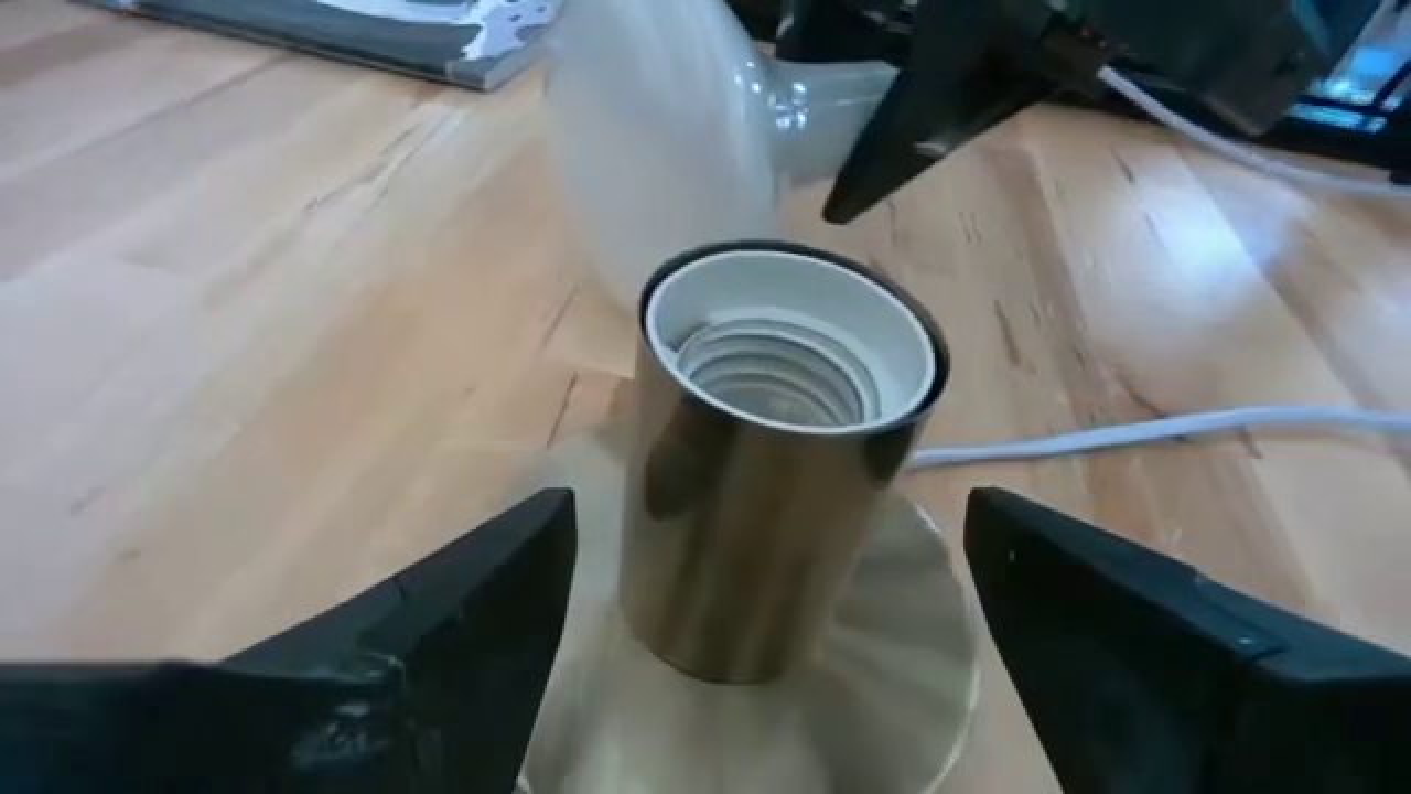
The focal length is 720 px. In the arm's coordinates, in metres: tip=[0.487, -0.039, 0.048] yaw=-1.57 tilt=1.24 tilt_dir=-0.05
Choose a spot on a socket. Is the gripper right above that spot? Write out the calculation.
Socket: at (772, 508)
Where the gripper would land: (777, 527)
Offset right in the image ≈ -0.002 m
Offset up in the image ≈ -0.002 m
Image right, in the arm's axes = (cos(yaw), sin(yaw)) = (cos(-1.57), sin(-1.57)) = (0.001, -1.000)
Image up, in the arm's axes = (-sin(yaw), cos(yaw)) = (1.000, 0.001)
Move = offset right × image right + offset up × image up = -0.002 × (0.001, -1.000) + (-0.002) × (1.000, 0.001) = (-0.002, 0.002) m
Target = tip + move = (0.487, -0.039) + (-0.002, 0.002) = (0.485, -0.037) m
Length of the move = √((-0.002)² + 0.002²) = 0.003 m
Lined up (within 0.02 m)? 0.003 < 0.02, so yes
